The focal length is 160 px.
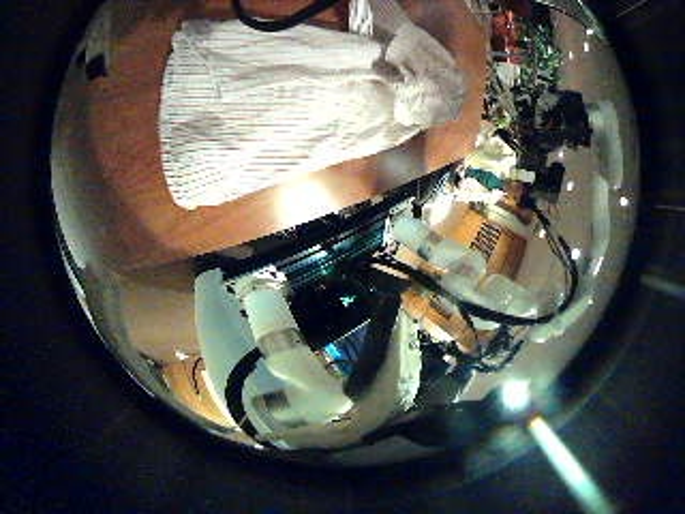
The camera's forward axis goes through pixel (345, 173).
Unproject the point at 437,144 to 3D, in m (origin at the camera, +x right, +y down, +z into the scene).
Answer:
(0.253, -0.079, 0.402)

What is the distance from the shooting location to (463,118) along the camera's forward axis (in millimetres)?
466

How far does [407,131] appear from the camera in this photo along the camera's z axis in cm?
27.1

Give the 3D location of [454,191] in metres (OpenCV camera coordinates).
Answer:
(0.699, 0.116, 0.905)

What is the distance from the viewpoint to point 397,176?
1.114 feet

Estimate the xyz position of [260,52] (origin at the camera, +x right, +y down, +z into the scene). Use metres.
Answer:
(-0.073, -0.105, 0.108)

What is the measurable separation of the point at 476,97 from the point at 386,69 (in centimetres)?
58.5

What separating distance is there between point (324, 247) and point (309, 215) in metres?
0.175

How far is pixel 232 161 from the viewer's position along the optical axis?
131mm

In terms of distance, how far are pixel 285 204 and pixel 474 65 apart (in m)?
0.736

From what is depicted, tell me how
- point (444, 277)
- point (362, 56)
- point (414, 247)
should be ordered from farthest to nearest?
point (414, 247), point (444, 277), point (362, 56)

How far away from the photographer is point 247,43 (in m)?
0.097

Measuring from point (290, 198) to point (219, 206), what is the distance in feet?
0.303

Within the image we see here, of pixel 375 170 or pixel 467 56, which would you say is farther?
pixel 467 56

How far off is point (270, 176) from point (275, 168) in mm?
11

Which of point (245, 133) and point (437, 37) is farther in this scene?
point (437, 37)

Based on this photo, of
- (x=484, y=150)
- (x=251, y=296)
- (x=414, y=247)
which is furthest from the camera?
(x=484, y=150)

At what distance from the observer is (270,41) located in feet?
0.356

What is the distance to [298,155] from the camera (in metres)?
0.180

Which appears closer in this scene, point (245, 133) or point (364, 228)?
point (245, 133)

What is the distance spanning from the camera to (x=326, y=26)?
15.2 centimetres

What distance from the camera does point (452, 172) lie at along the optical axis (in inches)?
35.21

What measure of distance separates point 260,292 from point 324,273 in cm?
18.9
